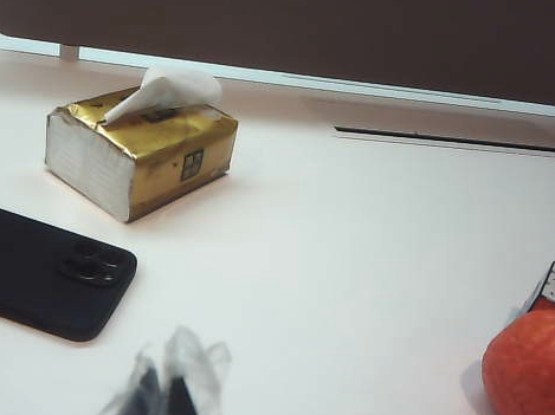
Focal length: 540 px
Q1. How much lateral travel brings the tool tip in line with the box at (141, 154)? [m]
A1. left: 0.046

Q2. Along the gripper's forward direction, how far do the fingertips have left to the box at (141, 154)? [m] Number only.
A2. 0.283

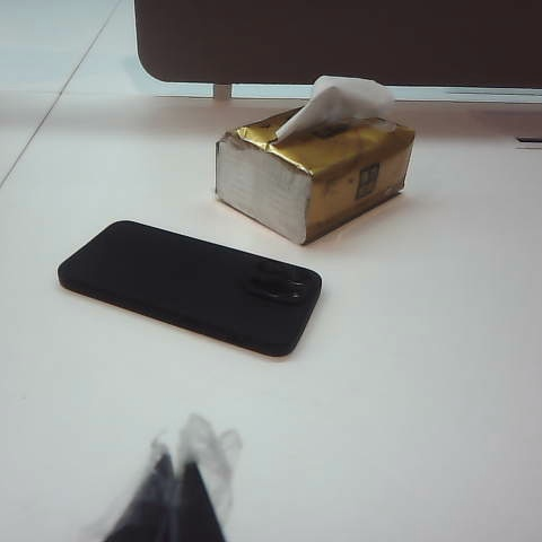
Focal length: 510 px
Q3. Along the gripper's forward direction, how far do the fingertips have left to the phone at (190, 286)? [m] Number only.
A3. 0.212

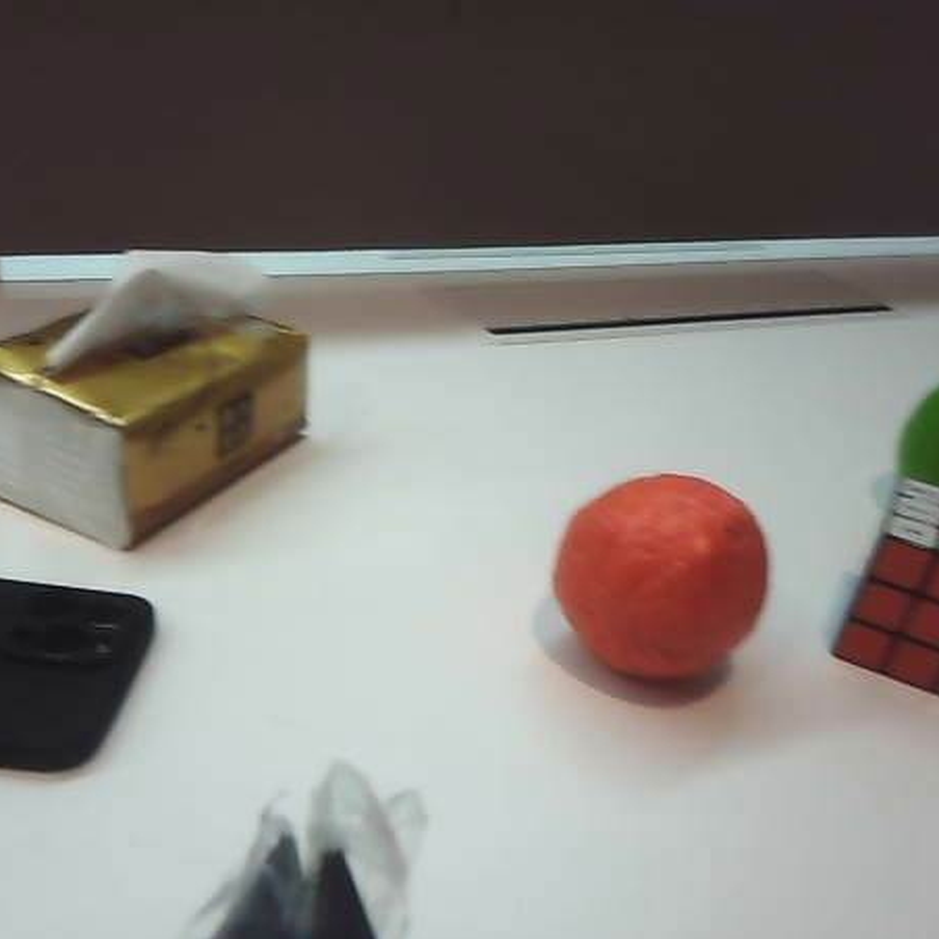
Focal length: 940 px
Q4. Along the gripper's forward direction, how far do the fingertips have left to the red fruit at (661, 576)? [m] Number only.
A4. 0.195

